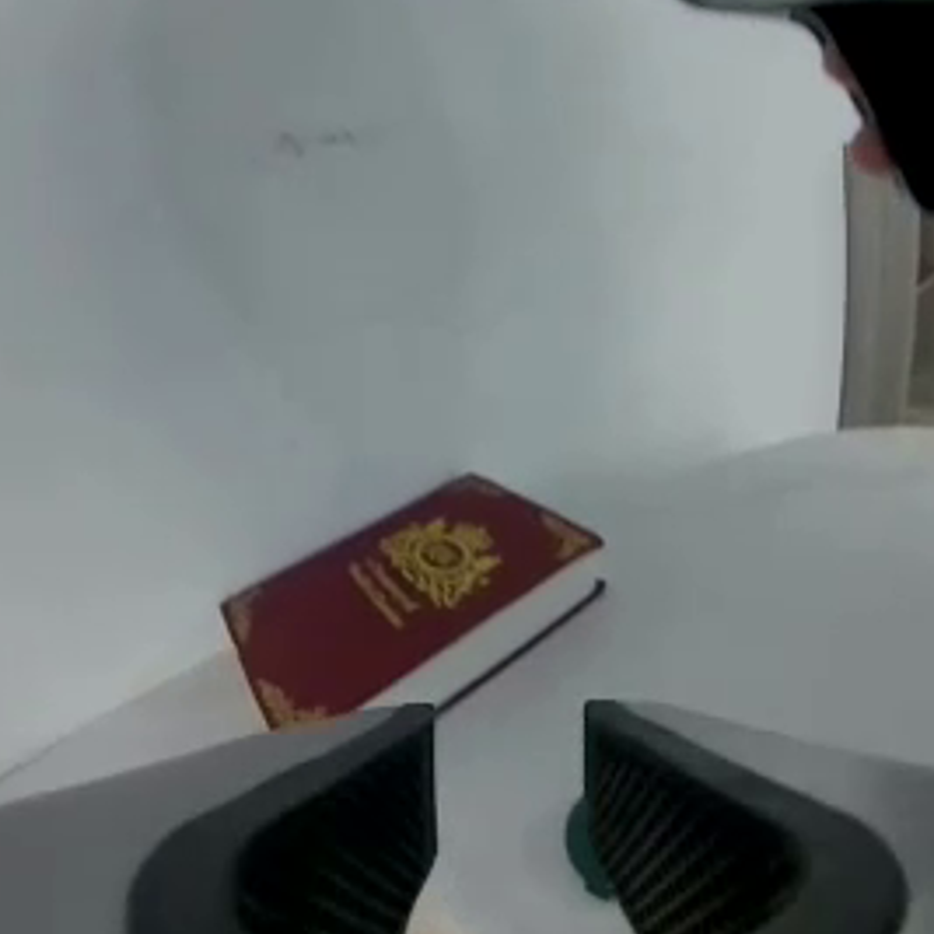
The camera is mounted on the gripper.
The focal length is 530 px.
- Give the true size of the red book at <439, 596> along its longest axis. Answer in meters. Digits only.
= 0.218
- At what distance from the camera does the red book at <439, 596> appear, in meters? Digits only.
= 0.307
